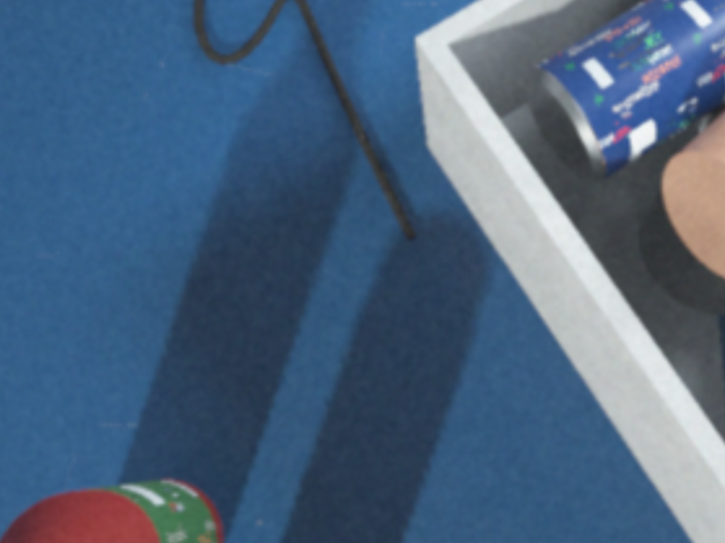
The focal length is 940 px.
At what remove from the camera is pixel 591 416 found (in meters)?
0.56

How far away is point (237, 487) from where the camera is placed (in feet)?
1.89

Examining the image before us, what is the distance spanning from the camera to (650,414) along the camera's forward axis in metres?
0.44

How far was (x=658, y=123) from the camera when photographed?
0.43m

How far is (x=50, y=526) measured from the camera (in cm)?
43.0
